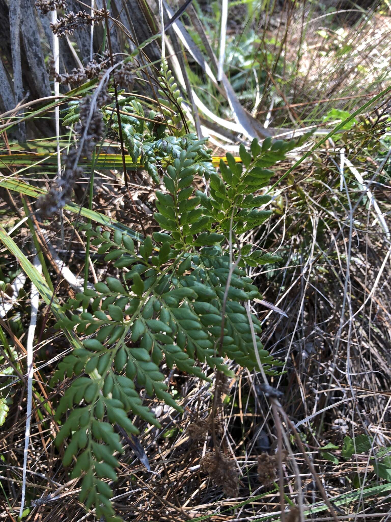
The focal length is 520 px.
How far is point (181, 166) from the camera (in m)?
0.416
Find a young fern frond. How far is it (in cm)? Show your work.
Pixel: (163, 298)
Endpoints: (81, 499), (253, 142)
Apparent span = sqrt((253 - 81)^2 + (499 - 142)^2) = 396 px
Real span ≈ 30.6 cm
Depth = focal length * real span / apparent span = 520 * 30.6 / 396 = 40.2 cm
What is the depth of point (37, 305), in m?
0.529
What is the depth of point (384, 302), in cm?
58.2
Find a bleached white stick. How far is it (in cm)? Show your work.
Pixel: (29, 374)
Endpoints: (21, 516), (35, 255)
Apparent span = sqrt((35 - 21)^2 + (516 - 255)^2) = 261 px
Real span ≈ 24.8 cm
Depth = focal length * real span / apparent span = 520 * 24.8 / 261 = 49.4 cm
